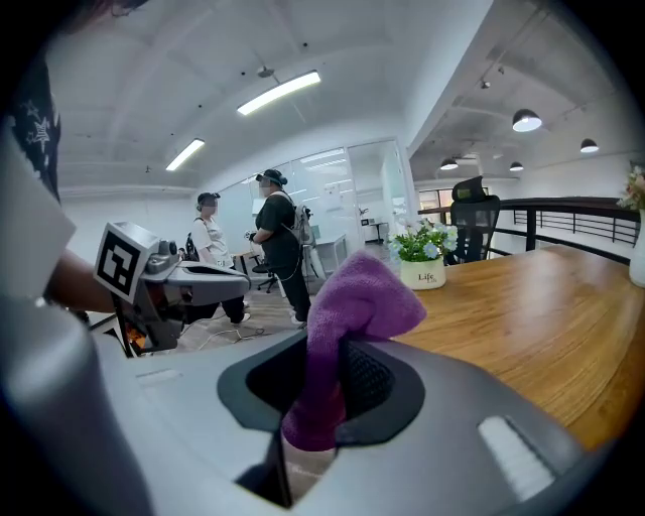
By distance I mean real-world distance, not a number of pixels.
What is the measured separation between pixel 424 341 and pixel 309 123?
359.7cm

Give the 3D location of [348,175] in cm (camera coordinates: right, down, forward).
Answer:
(44.0, -148.2, 258.0)

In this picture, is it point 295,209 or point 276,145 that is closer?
point 295,209

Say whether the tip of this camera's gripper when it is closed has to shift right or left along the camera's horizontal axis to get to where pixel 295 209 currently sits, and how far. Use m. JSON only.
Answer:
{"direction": "left", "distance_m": 0.248}

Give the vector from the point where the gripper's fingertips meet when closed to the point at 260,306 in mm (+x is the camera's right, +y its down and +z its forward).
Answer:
(-939, 698, 1988)

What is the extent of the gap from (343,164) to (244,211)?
2.405 m

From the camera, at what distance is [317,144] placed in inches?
100.03

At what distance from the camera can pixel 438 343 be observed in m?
0.210

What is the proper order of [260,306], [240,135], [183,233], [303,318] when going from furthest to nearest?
1. [183,233]
2. [240,135]
3. [260,306]
4. [303,318]

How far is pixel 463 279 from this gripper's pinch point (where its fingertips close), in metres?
0.508

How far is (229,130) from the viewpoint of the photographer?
7.839 feet

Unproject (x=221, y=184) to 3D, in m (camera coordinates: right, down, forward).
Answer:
(-2.673, -1.856, 3.282)

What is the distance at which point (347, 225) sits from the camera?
277.4cm

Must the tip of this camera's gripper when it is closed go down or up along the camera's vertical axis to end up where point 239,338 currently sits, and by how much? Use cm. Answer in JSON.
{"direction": "down", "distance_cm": 84.1}

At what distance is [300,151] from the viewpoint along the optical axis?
2.651 meters

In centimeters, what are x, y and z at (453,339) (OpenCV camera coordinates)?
(23.2, 15.0, 20.4)

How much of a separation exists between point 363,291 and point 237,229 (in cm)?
397.2

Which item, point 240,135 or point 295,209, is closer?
point 295,209

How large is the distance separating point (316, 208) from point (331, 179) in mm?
596

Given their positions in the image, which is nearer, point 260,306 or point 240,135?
point 260,306

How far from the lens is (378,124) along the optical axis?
2162 mm

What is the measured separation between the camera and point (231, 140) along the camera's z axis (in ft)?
9.028

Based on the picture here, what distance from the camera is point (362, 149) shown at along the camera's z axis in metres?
2.481

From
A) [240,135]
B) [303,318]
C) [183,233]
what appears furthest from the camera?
[183,233]

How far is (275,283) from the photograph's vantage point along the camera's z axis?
115.15 inches

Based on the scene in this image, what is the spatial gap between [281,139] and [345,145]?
4.453 feet

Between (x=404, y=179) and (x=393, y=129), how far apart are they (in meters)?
0.978
